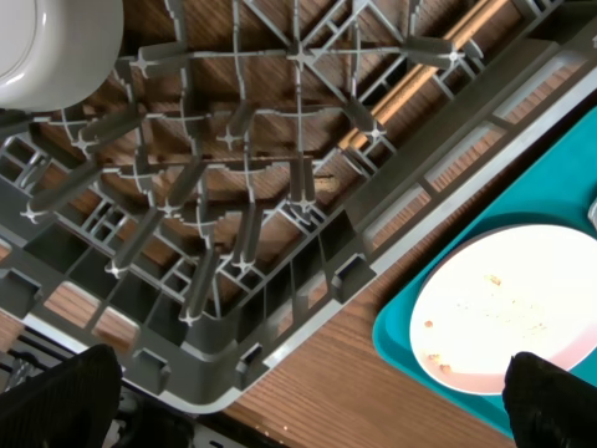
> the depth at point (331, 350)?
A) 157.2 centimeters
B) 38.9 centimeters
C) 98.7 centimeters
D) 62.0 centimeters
B
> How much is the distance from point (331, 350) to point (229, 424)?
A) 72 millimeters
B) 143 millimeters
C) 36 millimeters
B
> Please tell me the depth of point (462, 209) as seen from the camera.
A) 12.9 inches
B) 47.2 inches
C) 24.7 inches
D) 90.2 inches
A
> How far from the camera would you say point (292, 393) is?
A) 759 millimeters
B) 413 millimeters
B
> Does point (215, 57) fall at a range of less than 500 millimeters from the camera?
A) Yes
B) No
A
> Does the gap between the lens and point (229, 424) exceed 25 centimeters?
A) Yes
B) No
A
